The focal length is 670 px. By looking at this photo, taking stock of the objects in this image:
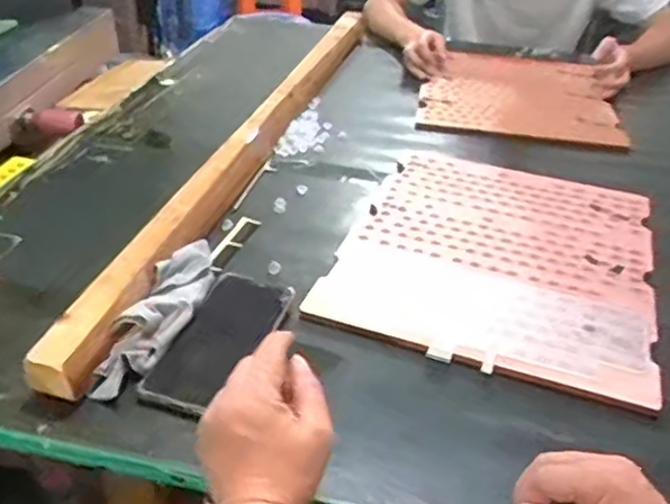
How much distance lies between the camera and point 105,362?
535mm

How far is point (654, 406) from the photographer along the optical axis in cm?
52.2

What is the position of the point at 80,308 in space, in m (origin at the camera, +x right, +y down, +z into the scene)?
(-0.207, 0.046, 0.547)

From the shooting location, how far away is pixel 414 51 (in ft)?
3.371

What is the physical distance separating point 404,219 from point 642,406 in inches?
12.31

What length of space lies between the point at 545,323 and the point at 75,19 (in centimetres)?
105.9

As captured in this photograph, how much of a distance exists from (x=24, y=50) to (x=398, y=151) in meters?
0.867

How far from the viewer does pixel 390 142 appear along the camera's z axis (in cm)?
89.8

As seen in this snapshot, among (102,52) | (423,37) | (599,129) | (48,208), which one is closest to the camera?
(48,208)

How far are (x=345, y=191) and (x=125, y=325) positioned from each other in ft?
1.136

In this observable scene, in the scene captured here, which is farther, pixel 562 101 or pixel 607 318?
pixel 562 101

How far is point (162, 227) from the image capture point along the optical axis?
0.656m

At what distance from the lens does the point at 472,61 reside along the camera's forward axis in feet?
3.433

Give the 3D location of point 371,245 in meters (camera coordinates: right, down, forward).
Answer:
(0.038, -0.006, 0.702)

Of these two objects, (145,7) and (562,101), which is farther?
(145,7)

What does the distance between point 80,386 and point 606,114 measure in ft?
2.416

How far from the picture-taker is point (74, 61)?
4.132 ft

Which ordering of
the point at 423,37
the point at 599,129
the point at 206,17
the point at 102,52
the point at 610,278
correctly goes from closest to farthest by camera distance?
1. the point at 610,278
2. the point at 599,129
3. the point at 423,37
4. the point at 102,52
5. the point at 206,17

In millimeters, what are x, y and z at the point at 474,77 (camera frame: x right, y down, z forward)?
(211, -264, 1017)

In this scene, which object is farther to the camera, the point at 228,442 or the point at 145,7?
the point at 145,7

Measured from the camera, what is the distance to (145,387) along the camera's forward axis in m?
0.529

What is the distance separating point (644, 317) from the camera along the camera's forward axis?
0.609 metres

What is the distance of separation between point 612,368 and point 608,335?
0.040 metres
